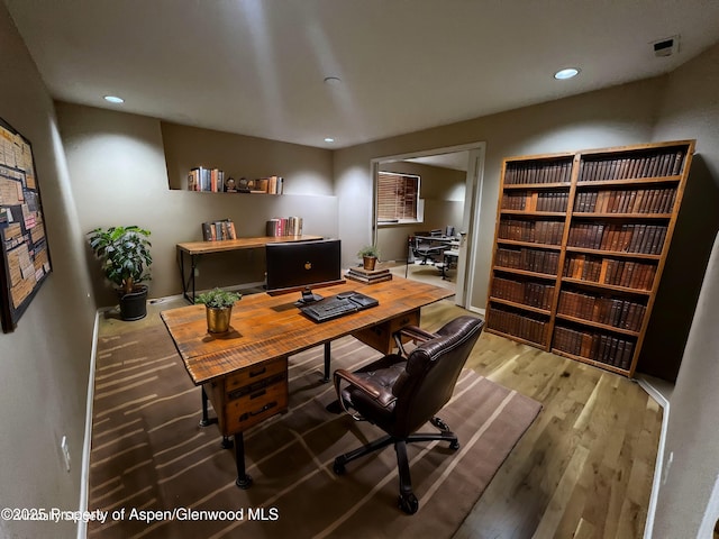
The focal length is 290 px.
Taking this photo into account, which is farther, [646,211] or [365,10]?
[646,211]

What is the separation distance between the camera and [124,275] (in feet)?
10.7

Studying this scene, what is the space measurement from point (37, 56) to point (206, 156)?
215 cm

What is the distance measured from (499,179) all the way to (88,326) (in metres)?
4.30

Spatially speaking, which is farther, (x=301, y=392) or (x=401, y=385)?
(x=301, y=392)

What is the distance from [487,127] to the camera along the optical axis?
3.38 meters

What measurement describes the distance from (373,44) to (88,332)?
3.24 meters

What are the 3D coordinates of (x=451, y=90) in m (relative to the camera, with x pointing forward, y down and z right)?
(2.66, -1.62, 0.83)

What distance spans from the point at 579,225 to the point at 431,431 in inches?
87.8

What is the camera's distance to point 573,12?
1.59 metres

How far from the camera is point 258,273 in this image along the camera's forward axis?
192 inches

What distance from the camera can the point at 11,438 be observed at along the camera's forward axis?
79 cm

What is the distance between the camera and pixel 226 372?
1.19m

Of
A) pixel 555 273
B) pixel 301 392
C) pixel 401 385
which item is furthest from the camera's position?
pixel 555 273

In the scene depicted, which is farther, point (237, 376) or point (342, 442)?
point (342, 442)

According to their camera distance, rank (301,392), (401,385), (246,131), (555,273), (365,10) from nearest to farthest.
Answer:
(401,385) → (365,10) → (301,392) → (555,273) → (246,131)

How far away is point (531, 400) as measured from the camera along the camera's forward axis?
217 centimetres

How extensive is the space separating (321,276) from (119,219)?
121 inches

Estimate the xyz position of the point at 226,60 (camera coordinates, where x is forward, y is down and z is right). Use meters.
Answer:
(2.11, -1.51, -0.96)

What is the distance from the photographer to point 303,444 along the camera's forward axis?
1.75 m

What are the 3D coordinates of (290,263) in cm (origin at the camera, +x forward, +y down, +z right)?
(186, -4, -44)

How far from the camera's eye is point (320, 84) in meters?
2.55

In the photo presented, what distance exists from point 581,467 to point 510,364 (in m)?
1.08
